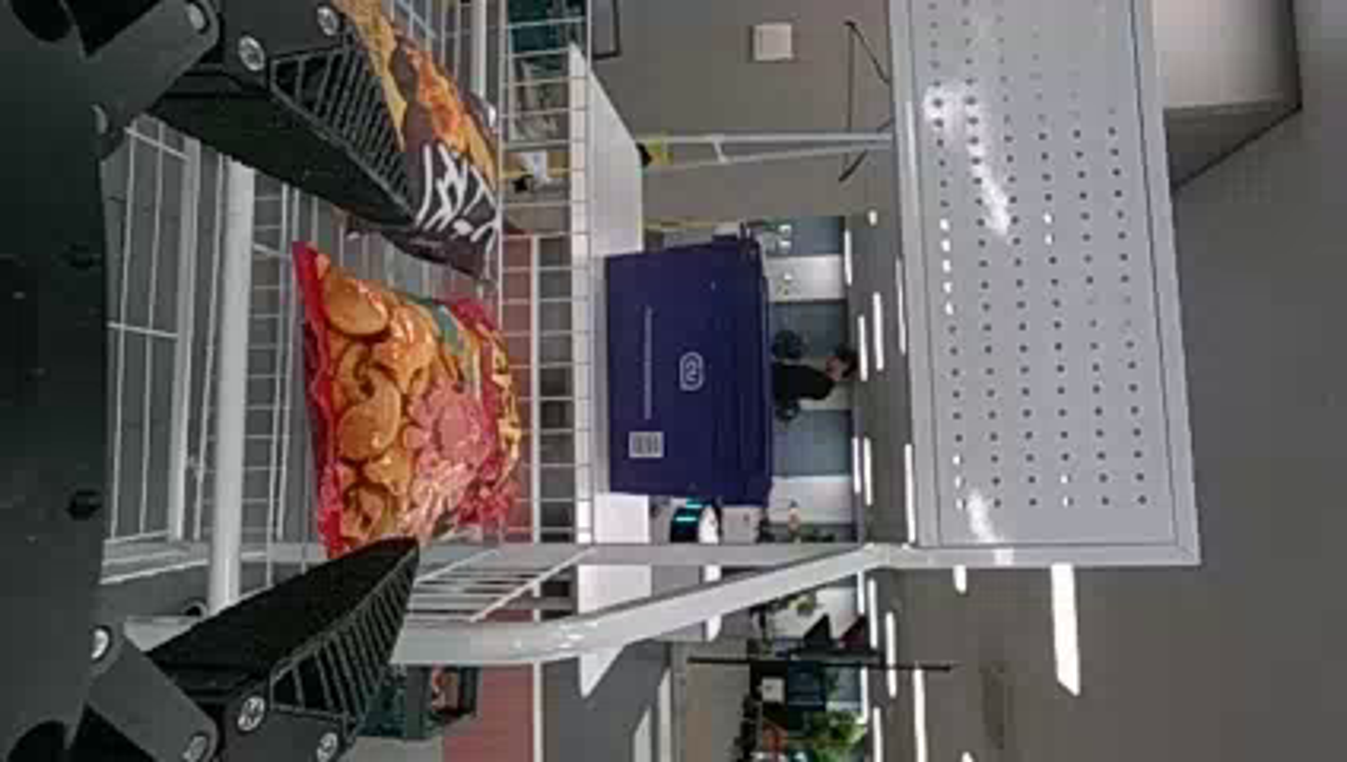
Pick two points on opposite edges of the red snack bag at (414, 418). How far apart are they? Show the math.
True span ≈ 12.8 cm
Opposite edges: (403, 293), (426, 540)
Apparent span = √((426 − 403)² + (540 − 293)²) = 248 px
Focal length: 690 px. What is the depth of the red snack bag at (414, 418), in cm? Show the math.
Distance = focal length × true span ÷ apparent span = 690 × 12.8 ÷ 248 = 35.6 cm
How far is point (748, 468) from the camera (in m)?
1.339
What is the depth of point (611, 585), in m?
1.362
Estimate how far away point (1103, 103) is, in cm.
51.7
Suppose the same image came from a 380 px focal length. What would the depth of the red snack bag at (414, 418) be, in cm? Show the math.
Distance = focal length × true span ÷ apparent span = 380 × 12.8 ÷ 248 = 19.6 cm
